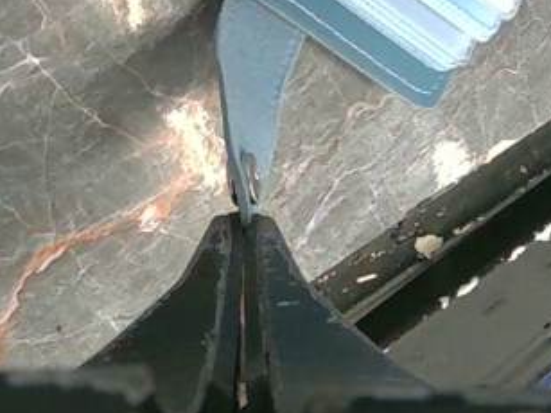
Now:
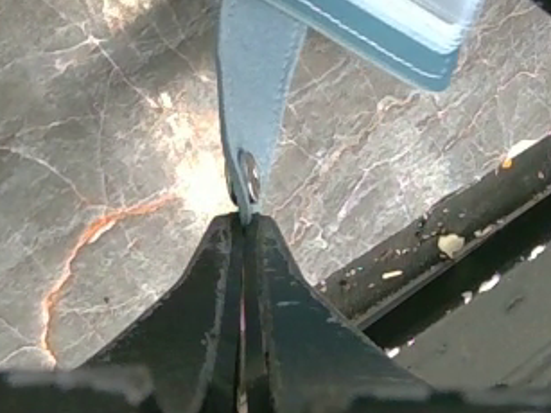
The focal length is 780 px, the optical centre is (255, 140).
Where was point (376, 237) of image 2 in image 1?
[347, 248]
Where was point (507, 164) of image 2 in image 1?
[487, 161]
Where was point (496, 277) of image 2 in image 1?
[475, 280]
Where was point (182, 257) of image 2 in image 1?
[139, 279]
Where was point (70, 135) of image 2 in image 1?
[12, 162]
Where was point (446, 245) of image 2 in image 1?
[423, 245]
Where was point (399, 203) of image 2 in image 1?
[372, 212]
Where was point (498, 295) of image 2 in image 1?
[476, 298]
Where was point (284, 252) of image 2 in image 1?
on the gripper
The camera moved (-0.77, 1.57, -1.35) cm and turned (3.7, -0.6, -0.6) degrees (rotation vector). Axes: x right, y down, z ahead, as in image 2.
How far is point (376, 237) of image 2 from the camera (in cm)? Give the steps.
In image 1: (347, 248)
Lens distortion: small
Without the rotation = (347, 248) rotated by (-3.7, 0.6, 0.6) degrees = (355, 301)
Shift in y = 301 - 237 = 64 px
Pixels from centre = 301 - 140 = 161 px
Depth = (focal length * move down - pixels from centre * move ahead) / shift = (780 * 1.57 - 161 * (-1.35)) / 64 = (1224.6 - (-217.35)) / 64 = 1441.95 / 64 = 22.5 cm
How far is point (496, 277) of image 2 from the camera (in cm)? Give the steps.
In image 1: (475, 280)
Lens distortion: small
Without the rotation = (475, 280) rotated by (-3.7, 0.6, 0.6) degrees = (485, 336)
Shift in y = 336 - 277 = 59 px
Pixels from centre = 336 - 140 = 196 px
Depth = (focal length * move down - pixels from centre * move ahead) / shift = (780 * 1.57 - 196 * (-1.35)) / 59 = (1224.6 - (-264.6)) / 59 = 1489.2 / 59 = 25.2 cm
